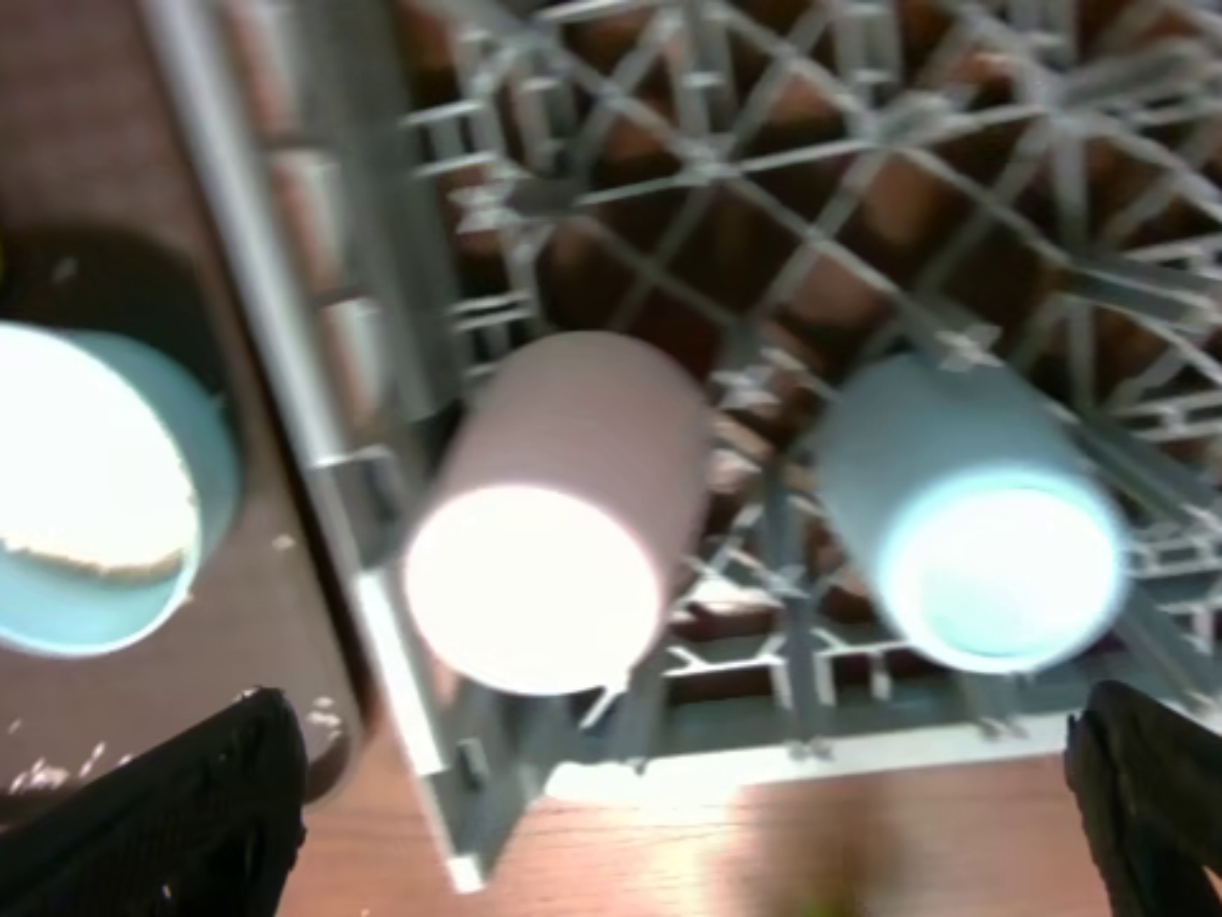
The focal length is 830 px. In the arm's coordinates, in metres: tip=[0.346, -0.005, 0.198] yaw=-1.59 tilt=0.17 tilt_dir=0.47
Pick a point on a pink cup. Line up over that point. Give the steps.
Pink cup: pixel (548, 510)
Going straight down, the gripper lands at: (715, 435)
Error right in the picture ≈ -0.033 m
Error up in the picture ≈ -0.001 m
Picture right, in the arm's axes = (cos(yaw), sin(yaw)) = (cos(-1.59), sin(-1.59)) = (-0.019, -1.000)
Picture up, in the arm's axes = (-sin(yaw), cos(yaw)) = (1.000, -0.019)
Move = error right * picture right + error up * picture up = -0.033 * (-0.019, -1.000) + (-0.001) * (1.000, -0.019) = (0.000, 0.033) m
New position = tip + move = (0.346, -0.005) + (0.000, 0.033) = (0.346, 0.028) m
Distance to move = sqrt(0.000^2 + 0.033^2) = 0.033 m
Lined up before the move (within 0.02 m)? 0.033 >= 0.02, so no
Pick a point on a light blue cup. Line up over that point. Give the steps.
Light blue cup: pixel (986, 548)
Going straight down, the gripper lands at: (715, 435)
Error right in the picture ≈ 0.063 m
Error up in the picture ≈ -0.012 m
Picture right, in the arm's axes = (cos(yaw), sin(yaw)) = (cos(-1.59), sin(-1.59)) = (-0.019, -1.000)
Picture up, in the arm's axes = (-sin(yaw), cos(yaw)) = (1.000, -0.019)
Move = error right * picture right + error up * picture up = 0.063 * (-0.019, -1.000) + (-0.012) * (1.000, -0.019) = (-0.013, -0.063) m
New position = tip + move = (0.346, -0.005) + (-0.013, -0.063) = (0.333, -0.068) m
Distance to move = sqrt((-0.013)^2 + (-0.063)^2) = 0.064 m
Lined up before the move (within 0.02 m)? 0.064 >= 0.02, so no
